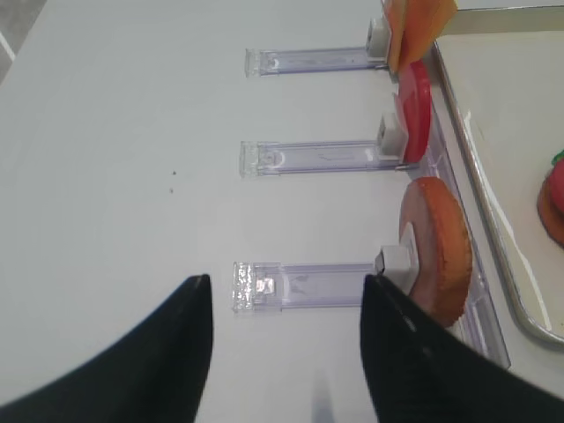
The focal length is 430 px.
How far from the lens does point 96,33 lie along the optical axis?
0.536m

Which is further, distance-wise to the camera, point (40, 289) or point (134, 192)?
point (134, 192)

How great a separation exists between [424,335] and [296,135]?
13.56 inches

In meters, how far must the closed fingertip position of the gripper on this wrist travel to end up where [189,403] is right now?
0.037

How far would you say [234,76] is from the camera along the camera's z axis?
0.475 metres

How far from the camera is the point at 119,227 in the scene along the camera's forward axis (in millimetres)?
369

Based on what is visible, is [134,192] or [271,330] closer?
[271,330]

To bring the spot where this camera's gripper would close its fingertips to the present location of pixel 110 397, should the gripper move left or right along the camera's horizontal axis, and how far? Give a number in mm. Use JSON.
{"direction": "left", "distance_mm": 26}

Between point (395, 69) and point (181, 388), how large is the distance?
0.418 m

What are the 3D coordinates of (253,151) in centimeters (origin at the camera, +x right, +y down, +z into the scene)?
(-2.8, -3.9, 41.0)

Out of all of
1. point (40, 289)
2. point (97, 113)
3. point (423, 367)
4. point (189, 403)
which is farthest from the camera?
point (97, 113)

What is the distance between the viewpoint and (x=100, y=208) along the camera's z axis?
38.2 cm

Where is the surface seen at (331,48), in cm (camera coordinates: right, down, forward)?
(5.5, -16.4, 49.1)

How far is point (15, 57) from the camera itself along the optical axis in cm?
51.8

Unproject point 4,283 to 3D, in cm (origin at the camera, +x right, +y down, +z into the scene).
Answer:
(-22.1, 7.2, 34.6)

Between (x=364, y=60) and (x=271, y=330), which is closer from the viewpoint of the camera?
(x=271, y=330)

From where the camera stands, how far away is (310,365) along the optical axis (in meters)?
0.297

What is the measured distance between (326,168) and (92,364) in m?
0.330

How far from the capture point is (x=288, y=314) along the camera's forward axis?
318 mm

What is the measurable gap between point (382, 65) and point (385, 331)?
0.416m

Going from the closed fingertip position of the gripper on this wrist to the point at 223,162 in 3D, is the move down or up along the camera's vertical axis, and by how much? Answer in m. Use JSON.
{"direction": "up", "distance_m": 0.056}

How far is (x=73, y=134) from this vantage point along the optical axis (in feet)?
1.432

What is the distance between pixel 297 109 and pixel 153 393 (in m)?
0.387

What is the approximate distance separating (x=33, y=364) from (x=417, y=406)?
1.040ft

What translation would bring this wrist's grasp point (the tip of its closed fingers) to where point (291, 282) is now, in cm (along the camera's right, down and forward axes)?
(0.5, 4.1, 21.1)

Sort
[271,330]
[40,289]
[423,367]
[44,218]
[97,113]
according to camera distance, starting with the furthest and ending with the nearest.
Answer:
[97,113]
[44,218]
[40,289]
[271,330]
[423,367]

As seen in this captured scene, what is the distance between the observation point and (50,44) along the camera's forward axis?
52.8 cm
